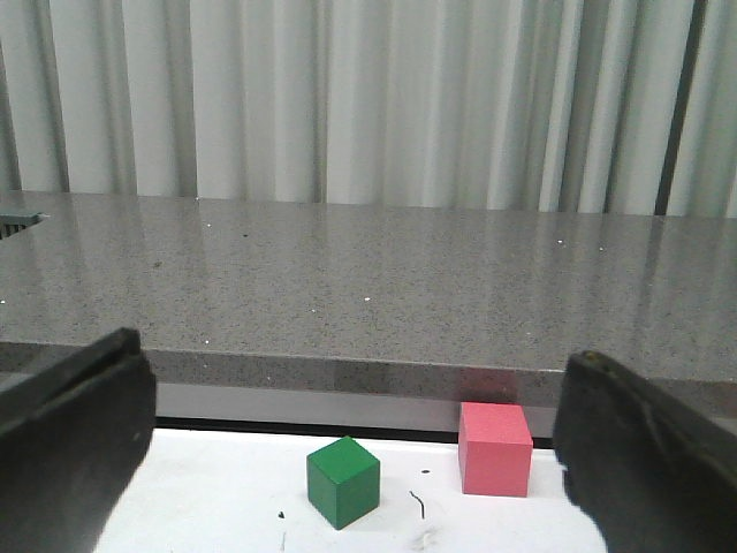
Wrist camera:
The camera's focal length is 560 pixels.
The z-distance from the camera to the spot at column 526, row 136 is 114.4 centimetres.
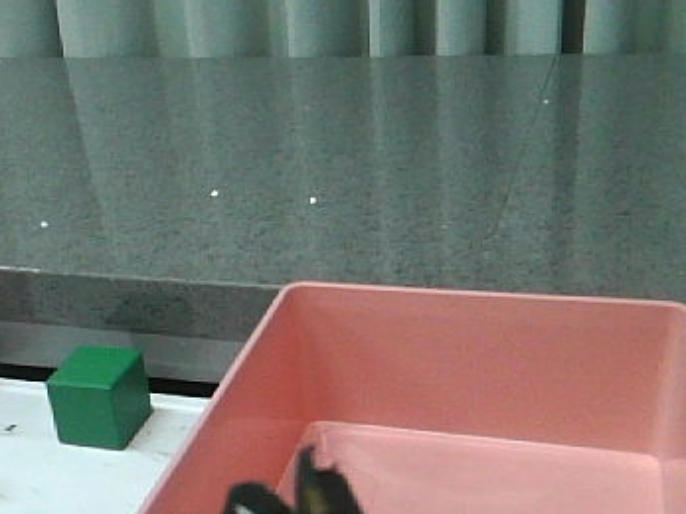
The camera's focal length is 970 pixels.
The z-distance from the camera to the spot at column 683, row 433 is 50.8 centimetres.
